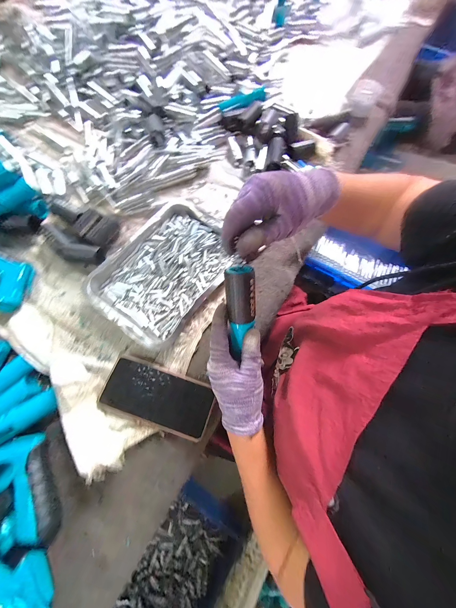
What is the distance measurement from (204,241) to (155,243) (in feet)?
0.301

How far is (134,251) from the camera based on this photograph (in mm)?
372

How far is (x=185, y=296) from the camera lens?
1.203 ft

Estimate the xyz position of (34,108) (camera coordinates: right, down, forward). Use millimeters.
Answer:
(-470, -474, 502)

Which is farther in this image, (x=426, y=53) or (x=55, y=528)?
(x=426, y=53)

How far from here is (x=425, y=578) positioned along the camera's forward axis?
0.119 meters

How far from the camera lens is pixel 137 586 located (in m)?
0.567

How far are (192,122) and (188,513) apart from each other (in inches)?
42.13

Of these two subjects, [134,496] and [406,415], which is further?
[134,496]

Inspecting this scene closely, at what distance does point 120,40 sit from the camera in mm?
486

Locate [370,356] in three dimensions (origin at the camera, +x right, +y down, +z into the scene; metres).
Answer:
(0.135, 0.050, 0.197)

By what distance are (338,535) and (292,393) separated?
0.110m

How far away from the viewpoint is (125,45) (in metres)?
0.477

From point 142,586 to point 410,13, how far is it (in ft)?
6.747

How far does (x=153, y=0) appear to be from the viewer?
523mm

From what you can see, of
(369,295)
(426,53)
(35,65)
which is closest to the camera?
(369,295)

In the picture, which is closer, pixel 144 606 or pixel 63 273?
pixel 63 273

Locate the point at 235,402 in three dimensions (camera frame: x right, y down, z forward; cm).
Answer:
(0.9, 11.1, 23.3)

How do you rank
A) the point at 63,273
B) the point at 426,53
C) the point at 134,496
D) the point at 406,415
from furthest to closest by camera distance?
1. the point at 426,53
2. the point at 63,273
3. the point at 134,496
4. the point at 406,415

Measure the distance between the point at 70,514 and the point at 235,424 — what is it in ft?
0.804

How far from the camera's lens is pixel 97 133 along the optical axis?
46.9cm

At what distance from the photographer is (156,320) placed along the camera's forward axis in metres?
0.346

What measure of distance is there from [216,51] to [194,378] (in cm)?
74.9
